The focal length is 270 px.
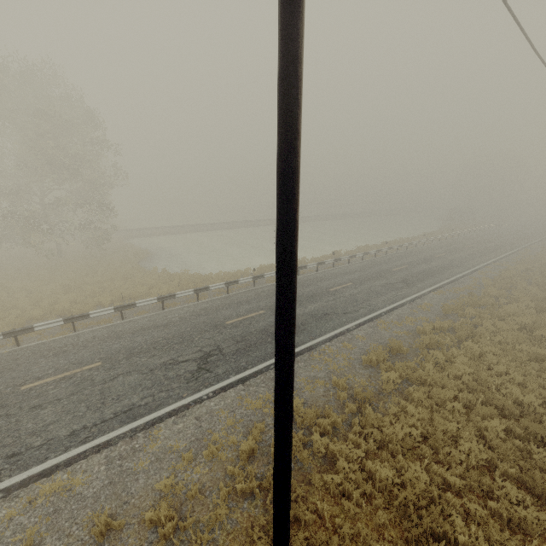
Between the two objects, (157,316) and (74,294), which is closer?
(157,316)

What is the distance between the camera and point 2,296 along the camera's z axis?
668 inches

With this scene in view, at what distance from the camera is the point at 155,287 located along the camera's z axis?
18.3m

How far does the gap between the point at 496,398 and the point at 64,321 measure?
1692cm

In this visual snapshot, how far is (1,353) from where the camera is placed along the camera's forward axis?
10.9m

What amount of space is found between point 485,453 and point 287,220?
7.79m

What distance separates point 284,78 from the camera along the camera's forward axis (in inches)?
98.4

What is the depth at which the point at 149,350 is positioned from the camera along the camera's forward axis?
10.9 metres

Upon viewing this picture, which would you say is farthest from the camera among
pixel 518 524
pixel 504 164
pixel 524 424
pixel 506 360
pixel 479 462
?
pixel 504 164

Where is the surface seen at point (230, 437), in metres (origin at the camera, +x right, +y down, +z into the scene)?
(-1.10, 4.29, 7.14)

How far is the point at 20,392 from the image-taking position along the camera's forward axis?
861 cm

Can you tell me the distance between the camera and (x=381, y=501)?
5863 millimetres

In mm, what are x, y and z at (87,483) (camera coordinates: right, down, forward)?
(-4221, 4784, 6211)

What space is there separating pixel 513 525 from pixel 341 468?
11.1 ft

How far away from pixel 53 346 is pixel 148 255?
19314 millimetres

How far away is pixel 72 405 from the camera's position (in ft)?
26.7

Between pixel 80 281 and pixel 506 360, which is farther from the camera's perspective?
pixel 80 281

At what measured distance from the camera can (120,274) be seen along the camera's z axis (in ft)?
69.9

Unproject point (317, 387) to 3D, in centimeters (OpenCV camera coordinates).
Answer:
(151, 386, 919)

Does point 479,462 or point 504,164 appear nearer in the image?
point 479,462

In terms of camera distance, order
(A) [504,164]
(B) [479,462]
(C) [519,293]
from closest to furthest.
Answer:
1. (B) [479,462]
2. (C) [519,293]
3. (A) [504,164]
